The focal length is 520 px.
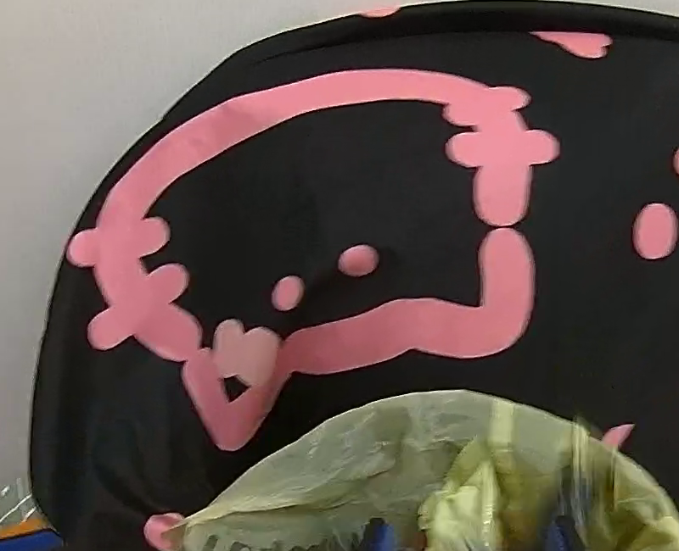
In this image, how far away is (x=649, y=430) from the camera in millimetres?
360

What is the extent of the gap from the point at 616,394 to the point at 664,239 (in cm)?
12.4

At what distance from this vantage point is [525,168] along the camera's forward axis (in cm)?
30.9

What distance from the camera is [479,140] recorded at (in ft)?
1.02

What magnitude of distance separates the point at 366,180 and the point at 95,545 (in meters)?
0.27

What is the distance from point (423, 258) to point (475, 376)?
0.266 ft

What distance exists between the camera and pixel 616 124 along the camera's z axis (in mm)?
334

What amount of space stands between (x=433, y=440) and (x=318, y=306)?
11.5 centimetres

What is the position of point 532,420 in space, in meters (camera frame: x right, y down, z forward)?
(0.080, 0.060, 0.202)

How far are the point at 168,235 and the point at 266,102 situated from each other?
0.338 ft

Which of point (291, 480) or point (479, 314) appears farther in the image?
point (479, 314)

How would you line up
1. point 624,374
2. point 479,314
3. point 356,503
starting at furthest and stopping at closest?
point 624,374
point 479,314
point 356,503

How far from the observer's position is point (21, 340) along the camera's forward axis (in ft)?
1.25

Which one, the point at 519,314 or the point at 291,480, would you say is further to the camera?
the point at 519,314

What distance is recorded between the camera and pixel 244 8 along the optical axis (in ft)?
1.17

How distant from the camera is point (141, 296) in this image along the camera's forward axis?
13.07 inches

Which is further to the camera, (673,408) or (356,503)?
(673,408)

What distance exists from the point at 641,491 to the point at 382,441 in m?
0.12

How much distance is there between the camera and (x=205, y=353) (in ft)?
1.11

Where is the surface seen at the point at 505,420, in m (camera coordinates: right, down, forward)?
(0.070, 0.061, 0.208)

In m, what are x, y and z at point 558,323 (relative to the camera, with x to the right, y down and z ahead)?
(0.140, 0.028, 0.318)

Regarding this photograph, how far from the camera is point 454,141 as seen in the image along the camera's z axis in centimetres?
31.0

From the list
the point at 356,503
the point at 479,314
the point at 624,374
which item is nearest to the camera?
the point at 356,503
